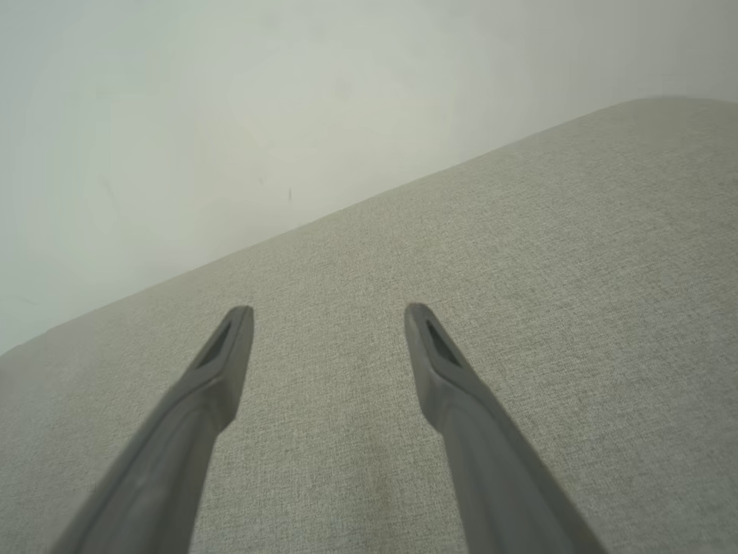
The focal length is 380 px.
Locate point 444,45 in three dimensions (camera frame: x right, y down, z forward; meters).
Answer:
(0.105, -0.325, 0.561)

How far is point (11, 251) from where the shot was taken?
0.666 m

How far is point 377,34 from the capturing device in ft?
1.801

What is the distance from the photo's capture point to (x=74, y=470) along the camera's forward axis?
24.7 centimetres

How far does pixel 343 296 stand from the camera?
0.300m

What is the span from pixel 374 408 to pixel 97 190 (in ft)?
2.185

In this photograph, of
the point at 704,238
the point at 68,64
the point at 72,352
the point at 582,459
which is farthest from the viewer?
the point at 68,64

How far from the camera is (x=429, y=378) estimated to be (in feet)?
0.280

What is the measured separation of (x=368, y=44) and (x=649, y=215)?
17.66 inches

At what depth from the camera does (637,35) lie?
568 millimetres

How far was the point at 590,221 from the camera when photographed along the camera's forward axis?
0.275 m

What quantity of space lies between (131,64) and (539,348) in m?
0.651

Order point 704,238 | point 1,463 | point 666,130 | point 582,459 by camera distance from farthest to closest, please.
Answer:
point 666,130 → point 1,463 → point 704,238 → point 582,459

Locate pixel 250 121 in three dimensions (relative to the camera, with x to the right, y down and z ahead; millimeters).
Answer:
(-184, -239, 592)

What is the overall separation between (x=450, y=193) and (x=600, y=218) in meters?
0.150

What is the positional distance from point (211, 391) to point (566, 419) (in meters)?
0.164

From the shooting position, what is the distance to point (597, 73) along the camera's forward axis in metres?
0.590

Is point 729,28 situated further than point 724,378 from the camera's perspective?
Yes

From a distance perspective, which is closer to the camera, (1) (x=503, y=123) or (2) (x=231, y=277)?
(2) (x=231, y=277)

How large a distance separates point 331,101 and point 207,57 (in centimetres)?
18.6

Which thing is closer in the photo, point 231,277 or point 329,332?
point 329,332

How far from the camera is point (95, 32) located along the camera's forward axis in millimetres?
518

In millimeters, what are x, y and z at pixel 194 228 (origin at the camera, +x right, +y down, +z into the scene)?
(-316, -88, 669)
